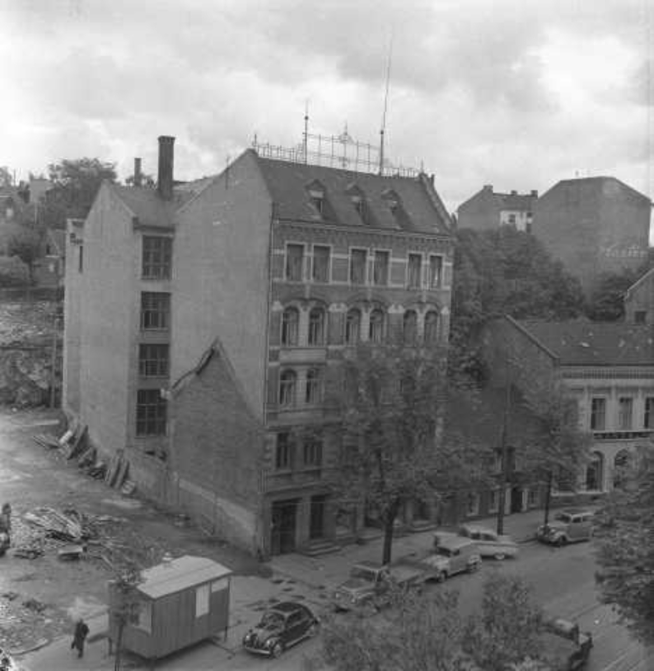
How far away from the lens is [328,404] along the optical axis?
37.2 meters

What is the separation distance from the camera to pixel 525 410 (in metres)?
47.5

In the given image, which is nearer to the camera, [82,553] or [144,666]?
[144,666]

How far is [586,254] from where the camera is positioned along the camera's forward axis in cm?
7638

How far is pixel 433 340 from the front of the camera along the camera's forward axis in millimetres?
40750

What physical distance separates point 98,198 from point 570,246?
44.9 metres

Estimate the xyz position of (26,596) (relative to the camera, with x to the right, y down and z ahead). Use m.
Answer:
(-11.37, 9.88, 30.86)

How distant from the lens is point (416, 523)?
41938mm

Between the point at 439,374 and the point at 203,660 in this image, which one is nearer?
the point at 203,660

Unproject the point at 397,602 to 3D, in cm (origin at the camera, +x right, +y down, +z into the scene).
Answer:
(150, 567, 1728)

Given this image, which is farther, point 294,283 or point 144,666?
point 294,283

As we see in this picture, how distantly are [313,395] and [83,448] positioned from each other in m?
24.1

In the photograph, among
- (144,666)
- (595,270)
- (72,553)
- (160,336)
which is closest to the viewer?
(144,666)

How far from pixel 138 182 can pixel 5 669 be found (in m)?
50.8

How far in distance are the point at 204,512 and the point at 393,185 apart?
19.4 m

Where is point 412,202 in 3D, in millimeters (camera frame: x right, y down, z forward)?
(4508, -7005, 42781)

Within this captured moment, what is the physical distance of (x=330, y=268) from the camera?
38.1 m

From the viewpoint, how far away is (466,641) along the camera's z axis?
16.9 m

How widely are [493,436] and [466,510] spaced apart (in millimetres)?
4353

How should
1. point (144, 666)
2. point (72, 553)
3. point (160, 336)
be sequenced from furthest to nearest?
1. point (160, 336)
2. point (72, 553)
3. point (144, 666)

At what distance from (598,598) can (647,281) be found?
42.1 meters

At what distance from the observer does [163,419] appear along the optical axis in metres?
51.0

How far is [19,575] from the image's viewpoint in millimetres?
32938
